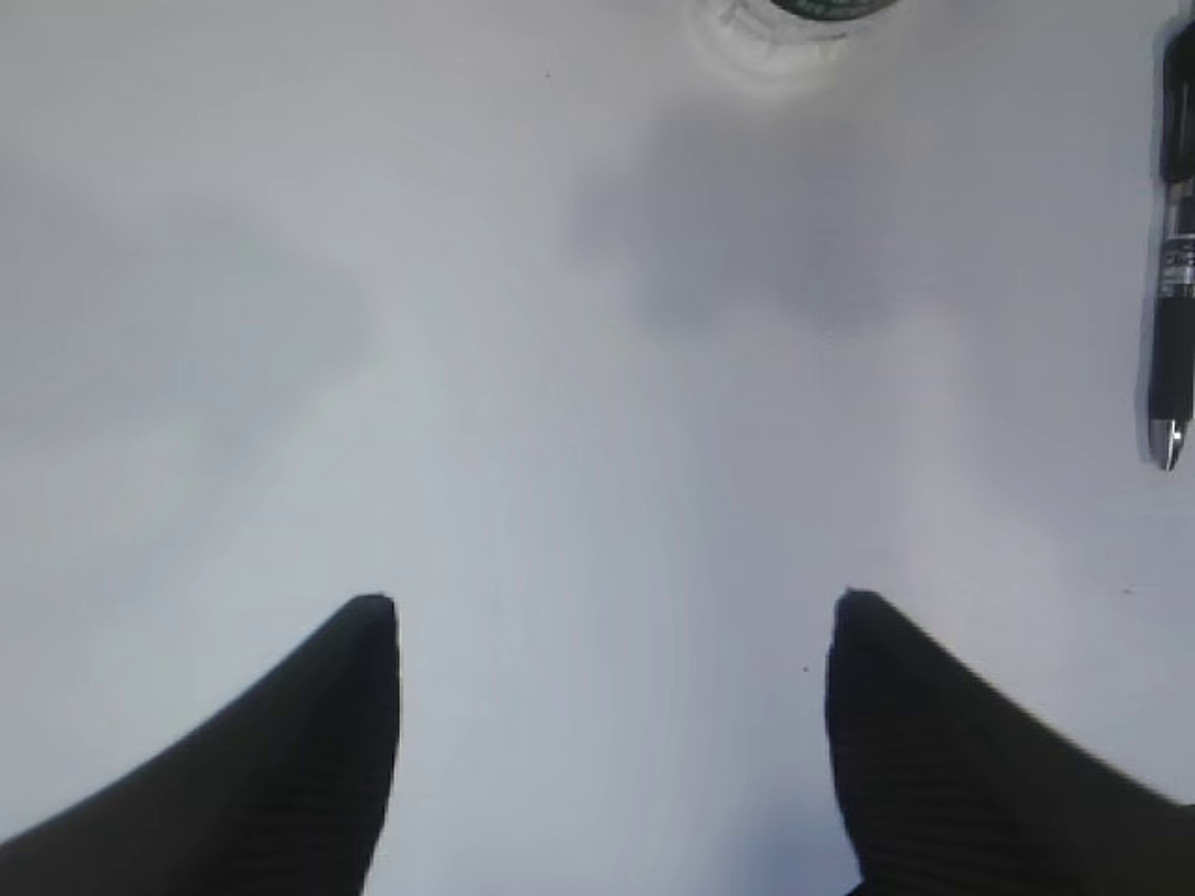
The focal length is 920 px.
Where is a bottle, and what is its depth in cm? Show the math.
Position in the image: (773, 42)
Opposite edges: (699, 43), (865, 43)
Size in pixels = 865 - 699 = 166 px
Physical size: about 5.1 cm
Distance = focal length * physical size / size in pixels = 920 * 5.1 / 166 = 28.3 cm
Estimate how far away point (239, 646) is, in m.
0.28
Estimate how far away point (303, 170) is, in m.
0.27
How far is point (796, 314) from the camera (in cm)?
28.4
